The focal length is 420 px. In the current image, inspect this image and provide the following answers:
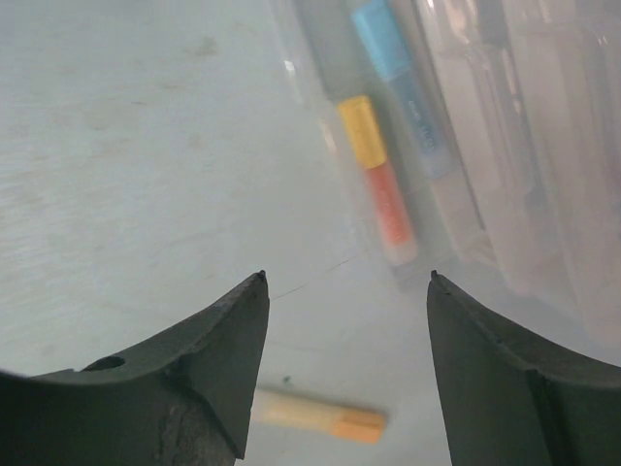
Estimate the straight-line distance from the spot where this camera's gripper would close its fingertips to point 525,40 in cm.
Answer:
11.4

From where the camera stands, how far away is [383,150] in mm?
269

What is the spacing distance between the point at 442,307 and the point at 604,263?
11.2 cm

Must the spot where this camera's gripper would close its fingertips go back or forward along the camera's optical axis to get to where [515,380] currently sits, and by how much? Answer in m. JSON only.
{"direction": "back", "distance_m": 0.082}

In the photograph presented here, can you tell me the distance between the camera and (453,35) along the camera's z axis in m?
0.207

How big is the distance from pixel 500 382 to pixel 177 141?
0.242 meters

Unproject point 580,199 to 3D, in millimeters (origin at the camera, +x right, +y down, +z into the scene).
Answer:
(117, -14, 169)

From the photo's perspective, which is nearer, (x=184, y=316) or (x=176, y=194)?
(x=176, y=194)

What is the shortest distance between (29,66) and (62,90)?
19 millimetres

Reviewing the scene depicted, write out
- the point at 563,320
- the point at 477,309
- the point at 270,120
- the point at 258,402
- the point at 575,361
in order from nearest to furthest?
the point at 575,361 < the point at 477,309 < the point at 270,120 < the point at 258,402 < the point at 563,320

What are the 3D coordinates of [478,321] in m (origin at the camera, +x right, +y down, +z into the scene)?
(0.039, 0.021, 0.094)

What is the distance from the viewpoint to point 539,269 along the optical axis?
0.240 meters

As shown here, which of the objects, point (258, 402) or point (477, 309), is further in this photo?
point (258, 402)

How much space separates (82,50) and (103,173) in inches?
2.72

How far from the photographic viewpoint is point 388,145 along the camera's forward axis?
29.0cm

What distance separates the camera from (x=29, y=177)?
0.851ft

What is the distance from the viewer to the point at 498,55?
191mm

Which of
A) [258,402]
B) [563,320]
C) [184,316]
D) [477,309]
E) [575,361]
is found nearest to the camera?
[575,361]

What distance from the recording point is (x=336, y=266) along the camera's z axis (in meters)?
0.309

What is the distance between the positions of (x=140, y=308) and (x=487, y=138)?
0.243 m

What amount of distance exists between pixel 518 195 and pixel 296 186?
0.465 feet

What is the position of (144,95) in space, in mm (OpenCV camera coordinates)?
(-98, -82, 259)

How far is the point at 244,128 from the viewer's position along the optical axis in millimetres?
274

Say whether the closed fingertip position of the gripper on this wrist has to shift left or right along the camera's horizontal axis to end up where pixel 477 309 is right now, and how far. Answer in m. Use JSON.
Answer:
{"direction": "right", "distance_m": 0.030}

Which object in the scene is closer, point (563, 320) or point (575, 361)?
point (575, 361)

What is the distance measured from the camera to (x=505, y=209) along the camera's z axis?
0.235 m

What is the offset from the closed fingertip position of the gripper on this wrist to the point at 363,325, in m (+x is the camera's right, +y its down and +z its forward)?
(0.028, 0.055, 0.176)
